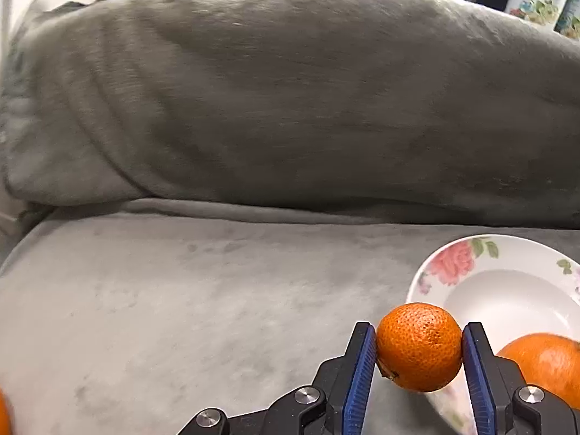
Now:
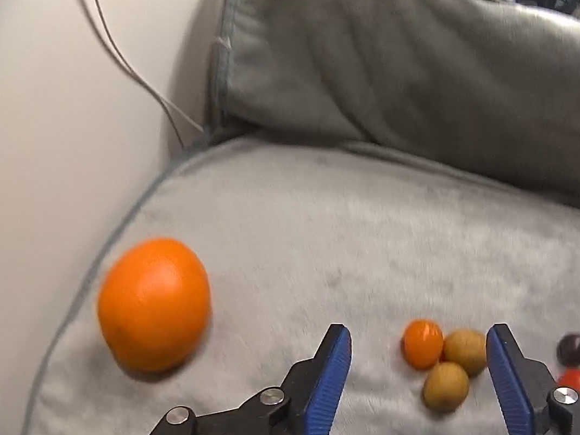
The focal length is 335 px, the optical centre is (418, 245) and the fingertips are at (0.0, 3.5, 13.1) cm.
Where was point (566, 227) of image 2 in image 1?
[381, 260]
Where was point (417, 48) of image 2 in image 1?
[145, 78]
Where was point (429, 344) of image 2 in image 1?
out of view
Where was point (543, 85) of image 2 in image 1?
[303, 71]
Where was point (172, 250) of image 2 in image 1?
out of view
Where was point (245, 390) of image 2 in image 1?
out of view
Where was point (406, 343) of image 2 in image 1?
out of view
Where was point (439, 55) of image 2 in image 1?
[166, 78]
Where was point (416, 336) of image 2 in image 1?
out of view
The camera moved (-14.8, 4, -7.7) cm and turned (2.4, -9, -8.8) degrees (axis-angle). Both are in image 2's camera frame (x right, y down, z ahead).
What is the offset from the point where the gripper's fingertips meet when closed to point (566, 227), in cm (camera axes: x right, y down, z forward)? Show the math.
Same point in image 1: (381, 260)
Lens distortion: too large to triangulate
Estimated depth ≈ 33.7 cm
Right of the camera ≈ 15.9 cm
Down from the camera ≈ -2.0 cm
From the fingertips = (right, down, depth) − fingertips = (15.9, -2.0, 33.7) − (0.0, 3.5, 13.1) = (15.9, -5.5, 20.6) cm
If I closed now, would that point be between the fingertips? no
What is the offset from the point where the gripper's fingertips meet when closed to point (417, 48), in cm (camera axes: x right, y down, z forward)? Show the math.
Same point in image 1: (145, 78)
Lens distortion: too large to triangulate
Estimated depth ≈ 26.7 cm
Right of the camera ≈ -0.2 cm
Down from the camera ≈ -17.9 cm
From the fingertips = (right, down, depth) − fingertips = (-0.2, -17.9, 26.7) − (0.0, 3.5, 13.1) = (-0.2, -21.4, 13.6) cm
If I closed now, would that point be between the fingertips? no
